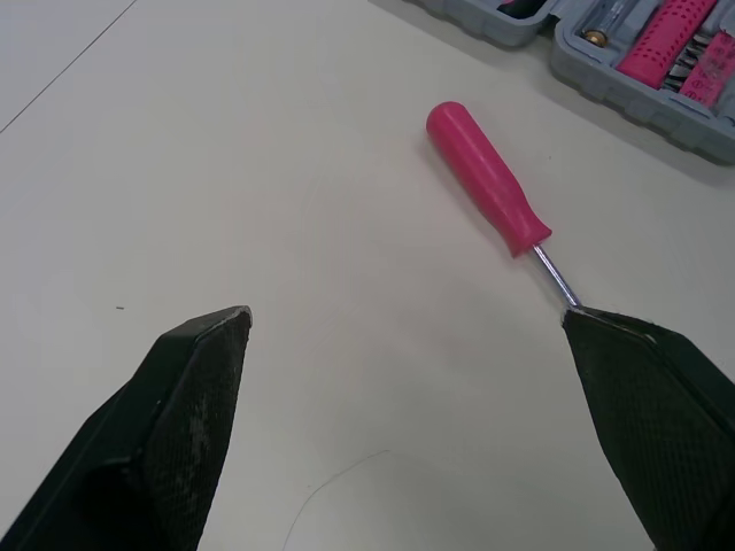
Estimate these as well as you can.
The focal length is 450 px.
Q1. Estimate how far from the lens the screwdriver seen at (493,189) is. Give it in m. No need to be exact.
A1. 0.21 meters

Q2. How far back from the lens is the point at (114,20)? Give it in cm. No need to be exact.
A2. 28 centimeters

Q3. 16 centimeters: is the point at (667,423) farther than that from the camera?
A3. no

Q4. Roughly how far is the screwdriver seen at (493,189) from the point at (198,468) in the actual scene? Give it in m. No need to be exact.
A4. 0.18 meters

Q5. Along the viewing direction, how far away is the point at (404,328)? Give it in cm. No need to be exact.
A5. 21 centimeters

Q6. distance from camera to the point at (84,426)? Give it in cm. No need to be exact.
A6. 6 centimeters

